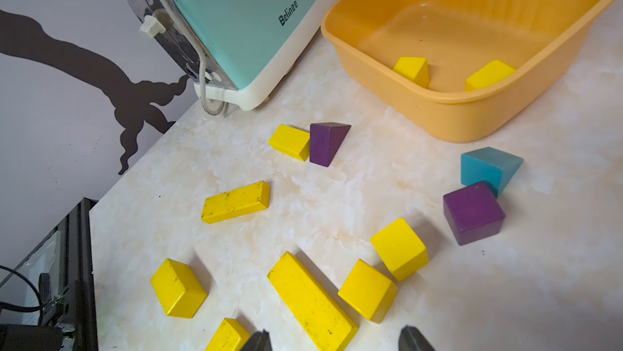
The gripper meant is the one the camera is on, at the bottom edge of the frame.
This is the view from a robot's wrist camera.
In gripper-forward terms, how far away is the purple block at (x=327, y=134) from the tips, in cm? About 20.6 centimeters, forward only.
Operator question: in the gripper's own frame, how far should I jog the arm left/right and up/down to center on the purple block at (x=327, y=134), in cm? You'd move 1.0 centimeters to the left and 3.3 centimeters up.
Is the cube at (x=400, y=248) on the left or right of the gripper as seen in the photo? Right, judging by the image.
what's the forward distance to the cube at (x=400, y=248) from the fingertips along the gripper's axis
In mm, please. Approx. 83 millimeters.
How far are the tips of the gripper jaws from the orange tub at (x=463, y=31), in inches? About 13.1 inches straight-line.
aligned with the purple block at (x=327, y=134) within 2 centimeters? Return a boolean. false
